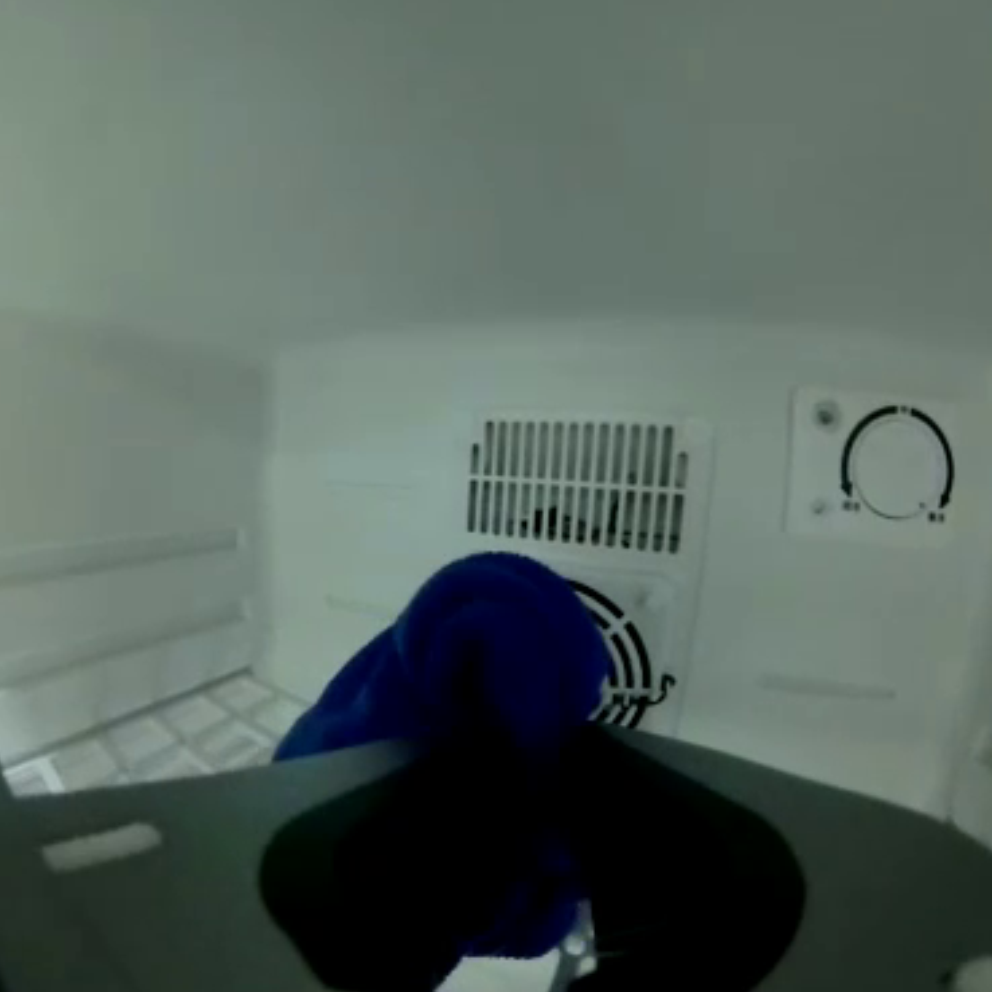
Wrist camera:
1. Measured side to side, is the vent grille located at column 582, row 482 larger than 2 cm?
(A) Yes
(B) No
A
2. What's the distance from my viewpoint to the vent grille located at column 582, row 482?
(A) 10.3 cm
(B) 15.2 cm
B
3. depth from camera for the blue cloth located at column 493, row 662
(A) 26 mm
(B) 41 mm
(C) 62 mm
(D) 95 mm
D
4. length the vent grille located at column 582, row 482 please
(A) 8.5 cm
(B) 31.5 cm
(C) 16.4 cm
A
